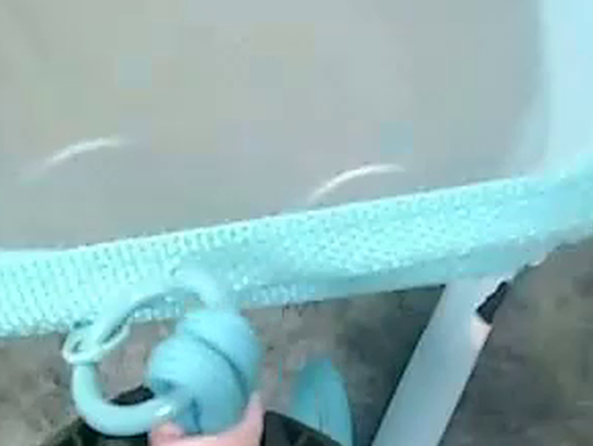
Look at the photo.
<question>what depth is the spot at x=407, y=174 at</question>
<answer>172 mm</answer>
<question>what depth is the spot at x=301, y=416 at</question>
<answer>165 mm</answer>
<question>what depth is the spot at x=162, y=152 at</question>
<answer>168 mm</answer>
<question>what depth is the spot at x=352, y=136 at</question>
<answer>171 mm</answer>
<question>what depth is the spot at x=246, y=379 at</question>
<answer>122 mm</answer>
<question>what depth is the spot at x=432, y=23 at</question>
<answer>171 mm</answer>
